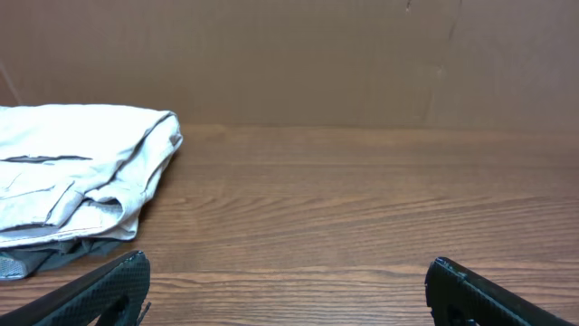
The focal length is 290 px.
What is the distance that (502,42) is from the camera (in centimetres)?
56.2

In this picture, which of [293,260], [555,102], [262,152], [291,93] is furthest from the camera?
[555,102]

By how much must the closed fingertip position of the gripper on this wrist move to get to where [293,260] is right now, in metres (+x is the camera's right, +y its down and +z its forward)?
(0.005, 0.068, 0.217)

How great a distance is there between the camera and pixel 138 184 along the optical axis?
33.5 cm

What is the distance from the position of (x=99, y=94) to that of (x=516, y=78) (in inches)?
33.16

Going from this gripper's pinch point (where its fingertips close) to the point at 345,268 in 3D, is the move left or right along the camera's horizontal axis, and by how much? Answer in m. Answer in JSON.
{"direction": "right", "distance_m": 0.058}

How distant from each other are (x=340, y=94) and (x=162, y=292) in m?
0.473

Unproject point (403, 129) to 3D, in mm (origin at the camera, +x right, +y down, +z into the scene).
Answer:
(247, -76, 637)

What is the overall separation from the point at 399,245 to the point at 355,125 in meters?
0.350

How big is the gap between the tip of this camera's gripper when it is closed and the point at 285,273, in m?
0.215

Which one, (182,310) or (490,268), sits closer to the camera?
(182,310)

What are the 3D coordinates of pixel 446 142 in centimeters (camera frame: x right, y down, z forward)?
(31.4, -4.3, 58.7)

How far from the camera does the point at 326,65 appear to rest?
56.4cm

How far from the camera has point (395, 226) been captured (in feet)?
1.193

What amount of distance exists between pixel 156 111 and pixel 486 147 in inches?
23.96

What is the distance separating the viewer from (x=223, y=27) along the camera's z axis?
20.25 inches

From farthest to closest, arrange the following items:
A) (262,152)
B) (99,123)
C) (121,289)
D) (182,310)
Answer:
1. (262,152)
2. (99,123)
3. (182,310)
4. (121,289)

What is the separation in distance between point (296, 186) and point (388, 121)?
0.318 metres

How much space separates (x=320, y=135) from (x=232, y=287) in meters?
0.375

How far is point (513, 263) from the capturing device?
32.0cm

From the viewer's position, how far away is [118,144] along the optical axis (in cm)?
36.7

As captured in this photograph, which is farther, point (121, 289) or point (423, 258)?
point (423, 258)

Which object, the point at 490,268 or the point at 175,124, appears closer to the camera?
the point at 490,268

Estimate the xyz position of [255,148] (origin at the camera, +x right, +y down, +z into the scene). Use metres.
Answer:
(-0.062, -0.029, 0.530)

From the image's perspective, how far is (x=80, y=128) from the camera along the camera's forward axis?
395 mm

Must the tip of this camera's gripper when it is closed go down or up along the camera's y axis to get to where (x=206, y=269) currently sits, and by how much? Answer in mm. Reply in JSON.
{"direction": "down", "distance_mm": 73}

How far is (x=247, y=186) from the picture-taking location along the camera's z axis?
0.424 meters
